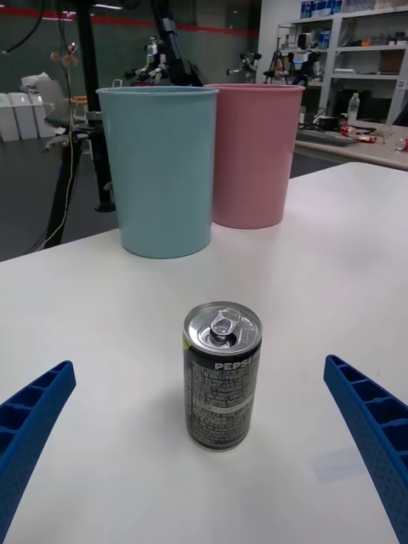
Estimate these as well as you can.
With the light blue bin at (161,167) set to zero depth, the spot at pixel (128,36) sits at six hundred twenty-two centimetres.
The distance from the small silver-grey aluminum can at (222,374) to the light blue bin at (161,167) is thirty centimetres.
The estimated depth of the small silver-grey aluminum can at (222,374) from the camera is twenty-one centimetres.
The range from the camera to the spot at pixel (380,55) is six hundred one centimetres.
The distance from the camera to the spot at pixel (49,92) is five hundred eighteen centimetres.
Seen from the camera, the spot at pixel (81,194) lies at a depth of three hundred forty-six centimetres.
